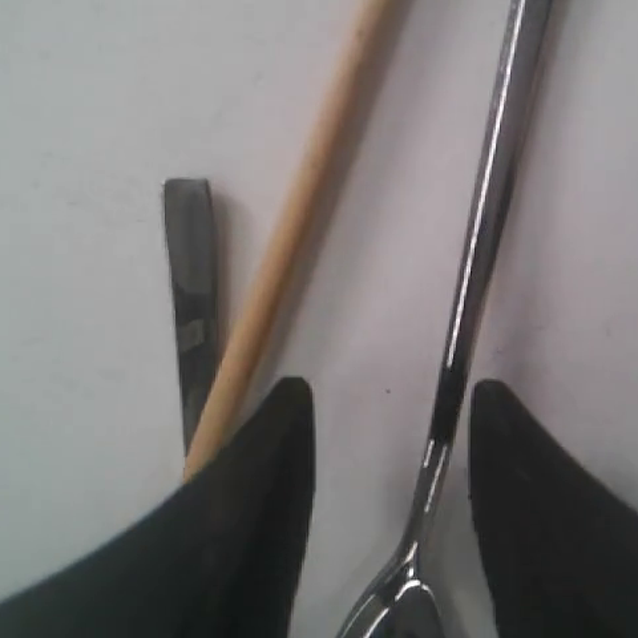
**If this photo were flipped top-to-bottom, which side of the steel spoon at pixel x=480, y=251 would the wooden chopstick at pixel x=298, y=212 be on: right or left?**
Left.

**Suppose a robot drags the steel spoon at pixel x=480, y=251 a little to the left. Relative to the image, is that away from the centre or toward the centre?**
Toward the centre.

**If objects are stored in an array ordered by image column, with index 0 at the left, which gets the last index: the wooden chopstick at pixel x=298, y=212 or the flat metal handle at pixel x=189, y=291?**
The wooden chopstick.

